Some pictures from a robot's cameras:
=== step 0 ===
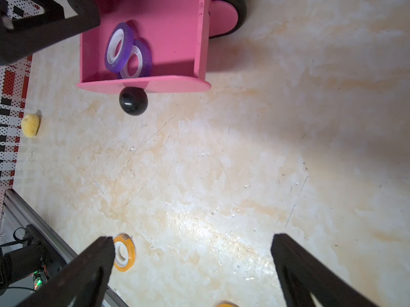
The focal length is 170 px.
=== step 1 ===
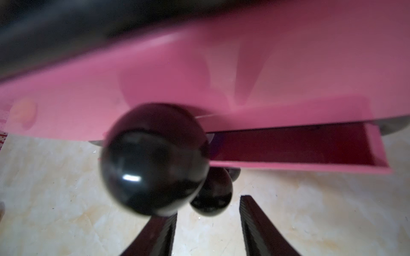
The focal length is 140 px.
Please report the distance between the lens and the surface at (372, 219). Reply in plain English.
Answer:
The surface at (372, 219) lies at roughly 0.135m from the camera.
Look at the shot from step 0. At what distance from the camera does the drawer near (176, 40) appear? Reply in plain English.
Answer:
The drawer near (176, 40) sits 0.180m from the camera.
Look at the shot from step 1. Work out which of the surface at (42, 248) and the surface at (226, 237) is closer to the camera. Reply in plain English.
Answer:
The surface at (42, 248) and the surface at (226, 237) differ in depth, and the closer of them is the surface at (226, 237).
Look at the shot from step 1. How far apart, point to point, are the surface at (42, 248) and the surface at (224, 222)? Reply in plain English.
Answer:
The direct distance between the surface at (42, 248) and the surface at (224, 222) works out to 0.313m.
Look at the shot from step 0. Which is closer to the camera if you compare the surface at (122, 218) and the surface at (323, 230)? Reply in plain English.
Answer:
Depth-wise, of the surface at (122, 218) and the surface at (323, 230), the nearer is the surface at (323, 230).
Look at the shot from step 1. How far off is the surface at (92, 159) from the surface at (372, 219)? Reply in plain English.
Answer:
Straight-line distance, the surface at (372, 219) to the surface at (92, 159): 0.386m.
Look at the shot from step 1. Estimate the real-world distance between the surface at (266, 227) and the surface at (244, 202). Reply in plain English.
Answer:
Measured point to point, the surface at (266, 227) and the surface at (244, 202) are 0.022m apart.
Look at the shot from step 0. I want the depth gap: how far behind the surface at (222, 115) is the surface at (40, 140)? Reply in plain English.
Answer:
The depth gap between the surface at (222, 115) and the farther surface at (40, 140) is 0.208m.
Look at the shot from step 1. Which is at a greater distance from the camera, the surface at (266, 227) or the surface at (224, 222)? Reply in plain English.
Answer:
Depth comparison of the surface at (266, 227) and the surface at (224, 222): the farther is the surface at (224, 222).
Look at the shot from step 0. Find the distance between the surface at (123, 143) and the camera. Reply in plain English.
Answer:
The z-distance from the camera to the surface at (123, 143) is 0.309m.
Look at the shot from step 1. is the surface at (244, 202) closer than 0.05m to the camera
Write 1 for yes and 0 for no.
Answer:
0
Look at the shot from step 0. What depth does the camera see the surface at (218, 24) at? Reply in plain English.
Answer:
The surface at (218, 24) lies at roughly 0.212m from the camera.
